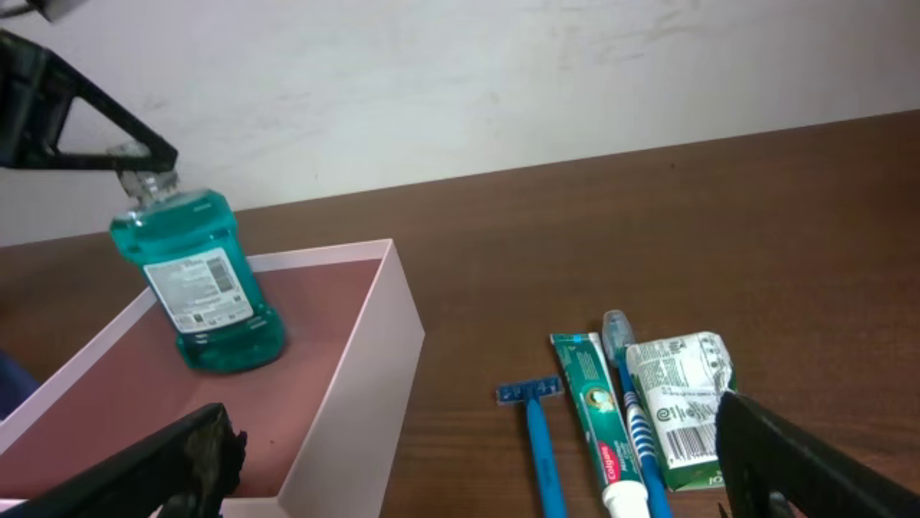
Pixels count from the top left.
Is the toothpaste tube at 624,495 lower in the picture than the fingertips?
yes

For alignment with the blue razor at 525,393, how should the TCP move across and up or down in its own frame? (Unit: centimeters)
right: 4.3 cm, then down: 13.0 cm

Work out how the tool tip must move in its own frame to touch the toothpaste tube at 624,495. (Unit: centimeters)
right: 7.9 cm, then down: 12.3 cm, then forward: 8.2 cm

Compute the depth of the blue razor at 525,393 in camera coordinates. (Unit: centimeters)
approx. 29.6 cm

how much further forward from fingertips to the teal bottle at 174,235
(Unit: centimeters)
approx. 19.2 cm

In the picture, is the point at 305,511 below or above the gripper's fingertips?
below

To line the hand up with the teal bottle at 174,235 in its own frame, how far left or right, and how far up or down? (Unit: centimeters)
left: 17.4 cm, then down: 3.5 cm

